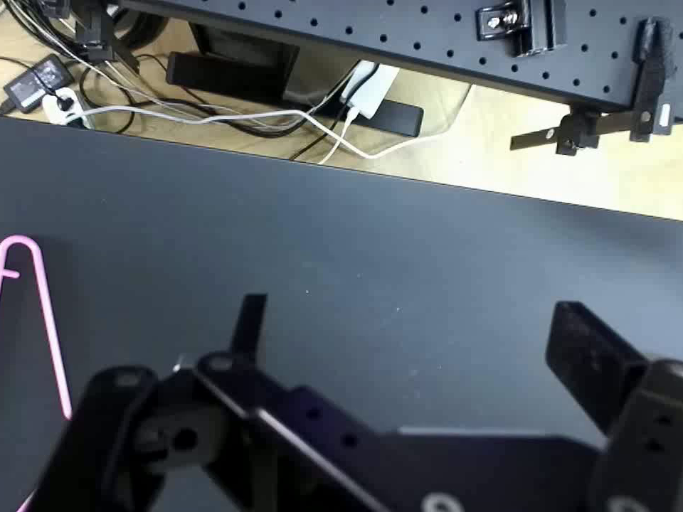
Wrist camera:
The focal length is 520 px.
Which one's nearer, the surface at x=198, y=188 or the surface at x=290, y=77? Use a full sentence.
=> Of the surface at x=198, y=188 and the surface at x=290, y=77, the one in front from the camera's view is the surface at x=198, y=188.
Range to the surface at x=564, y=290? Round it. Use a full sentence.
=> Seen from the camera, the surface at x=564, y=290 lies at a depth of 23 in.
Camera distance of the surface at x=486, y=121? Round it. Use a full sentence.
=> The z-distance from the camera to the surface at x=486, y=121 is 54 in.
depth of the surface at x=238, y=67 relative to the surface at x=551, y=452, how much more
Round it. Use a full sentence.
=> The surface at x=238, y=67 sits deeper in the scene than the surface at x=551, y=452, by 44 in.
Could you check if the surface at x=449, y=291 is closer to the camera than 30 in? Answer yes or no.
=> Yes.
